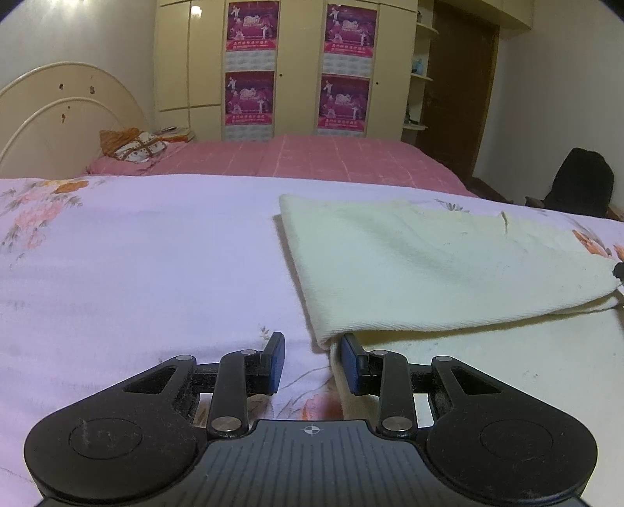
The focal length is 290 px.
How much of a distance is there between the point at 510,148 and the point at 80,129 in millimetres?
3340

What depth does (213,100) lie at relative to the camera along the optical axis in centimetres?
187.9

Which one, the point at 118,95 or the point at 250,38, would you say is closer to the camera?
the point at 118,95

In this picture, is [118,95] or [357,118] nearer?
[118,95]

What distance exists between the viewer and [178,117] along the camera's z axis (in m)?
1.925

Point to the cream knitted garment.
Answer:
(436, 269)

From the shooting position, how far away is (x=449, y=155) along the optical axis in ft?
8.496

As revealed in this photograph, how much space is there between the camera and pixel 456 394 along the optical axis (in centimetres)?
6.9

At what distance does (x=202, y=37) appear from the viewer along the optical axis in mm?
1536

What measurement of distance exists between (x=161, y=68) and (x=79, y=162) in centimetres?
121.8

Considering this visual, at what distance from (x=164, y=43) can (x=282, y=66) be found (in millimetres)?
989

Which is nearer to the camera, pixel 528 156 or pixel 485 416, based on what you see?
pixel 485 416

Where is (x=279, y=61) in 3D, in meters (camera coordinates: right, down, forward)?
(-0.234, -1.551, 1.727)

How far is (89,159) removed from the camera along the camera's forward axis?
43.69 inches

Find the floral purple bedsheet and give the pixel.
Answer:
(156, 265)

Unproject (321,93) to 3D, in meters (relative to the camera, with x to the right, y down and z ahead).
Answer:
(0.081, -1.348, 1.892)

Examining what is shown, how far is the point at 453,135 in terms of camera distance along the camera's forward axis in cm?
245.7

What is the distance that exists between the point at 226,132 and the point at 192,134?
27.9 cm

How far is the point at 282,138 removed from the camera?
149.4cm
